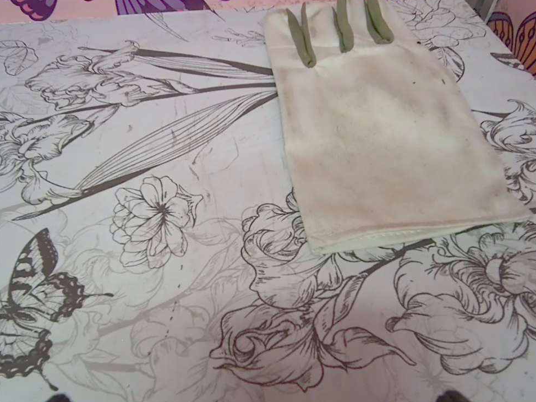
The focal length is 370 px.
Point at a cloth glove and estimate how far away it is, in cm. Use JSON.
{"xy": [379, 125], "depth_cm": 25.8}
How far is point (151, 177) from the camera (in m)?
0.246
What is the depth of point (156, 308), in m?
0.192
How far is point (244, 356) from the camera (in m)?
0.177
